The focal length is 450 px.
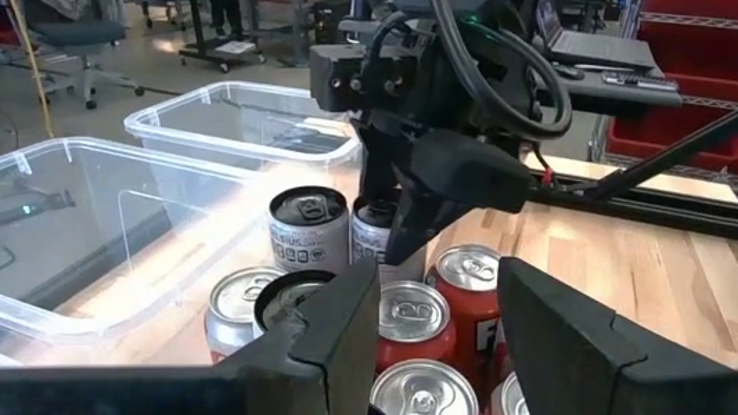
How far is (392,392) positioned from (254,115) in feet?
1.381

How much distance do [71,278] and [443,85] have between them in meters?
0.424

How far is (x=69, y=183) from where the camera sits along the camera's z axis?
1.440ft

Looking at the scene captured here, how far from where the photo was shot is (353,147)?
42.5 centimetres

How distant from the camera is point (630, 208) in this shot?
58.8cm

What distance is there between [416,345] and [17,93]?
465.4 centimetres

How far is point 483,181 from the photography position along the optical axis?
0.222 metres

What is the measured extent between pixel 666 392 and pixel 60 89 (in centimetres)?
465.4

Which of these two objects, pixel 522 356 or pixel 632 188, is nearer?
pixel 522 356

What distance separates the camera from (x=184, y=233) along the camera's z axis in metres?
0.435

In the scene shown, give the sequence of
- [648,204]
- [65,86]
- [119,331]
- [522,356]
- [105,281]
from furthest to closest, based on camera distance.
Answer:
[65,86] → [648,204] → [105,281] → [119,331] → [522,356]

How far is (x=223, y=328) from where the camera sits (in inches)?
10.75

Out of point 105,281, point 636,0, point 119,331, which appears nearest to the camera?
point 119,331

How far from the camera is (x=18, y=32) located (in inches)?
132.96

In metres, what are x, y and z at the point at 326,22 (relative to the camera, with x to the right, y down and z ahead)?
(-0.451, -1.970, 4.759)

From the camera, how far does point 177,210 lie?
1.384 feet

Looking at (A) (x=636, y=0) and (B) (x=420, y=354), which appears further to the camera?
(A) (x=636, y=0)

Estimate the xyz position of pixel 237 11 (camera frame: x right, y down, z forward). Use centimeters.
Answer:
(-139.2, -208.7, 480.6)

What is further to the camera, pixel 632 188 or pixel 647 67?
pixel 647 67

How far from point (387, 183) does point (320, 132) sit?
21.3cm

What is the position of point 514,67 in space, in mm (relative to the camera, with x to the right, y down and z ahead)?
(80, -77, 239)

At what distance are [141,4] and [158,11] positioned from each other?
0.706ft

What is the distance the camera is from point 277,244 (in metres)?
0.312
